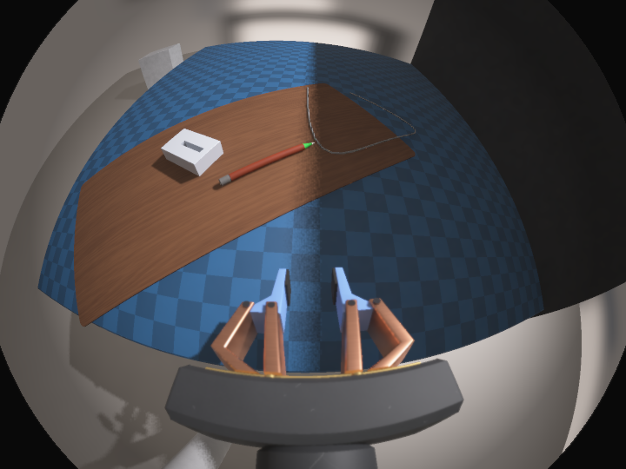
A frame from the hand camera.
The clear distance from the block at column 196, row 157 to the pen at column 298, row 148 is 0.036 m.
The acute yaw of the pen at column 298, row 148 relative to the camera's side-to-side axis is 35°.
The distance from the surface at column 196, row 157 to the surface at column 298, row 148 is 0.139 m.
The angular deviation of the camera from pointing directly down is 26°.
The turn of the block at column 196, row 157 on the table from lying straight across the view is 28°.
